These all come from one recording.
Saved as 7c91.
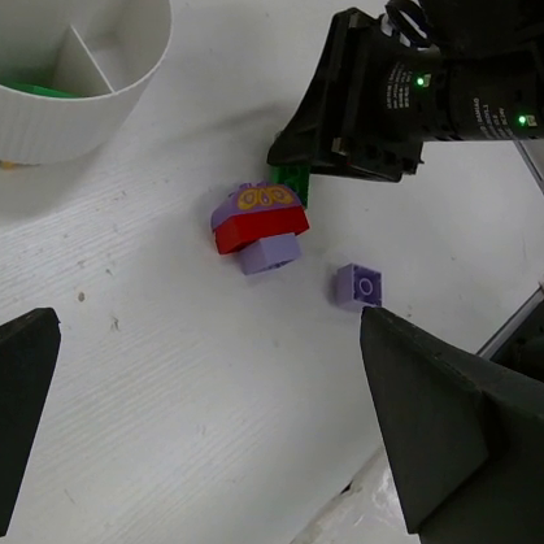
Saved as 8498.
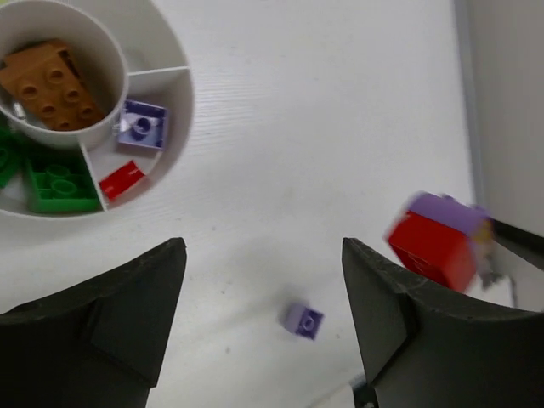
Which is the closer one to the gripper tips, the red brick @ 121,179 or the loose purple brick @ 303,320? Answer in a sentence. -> That's the red brick.
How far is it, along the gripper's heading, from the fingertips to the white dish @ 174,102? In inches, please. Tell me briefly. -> 5.0 in more.
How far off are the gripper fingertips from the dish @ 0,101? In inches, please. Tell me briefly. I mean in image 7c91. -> Close to 6.4 in.
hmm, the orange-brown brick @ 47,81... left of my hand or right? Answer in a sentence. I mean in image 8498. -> I'm going with left.
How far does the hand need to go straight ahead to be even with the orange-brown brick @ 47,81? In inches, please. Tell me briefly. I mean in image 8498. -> Roughly 3.4 in ahead of the tips.
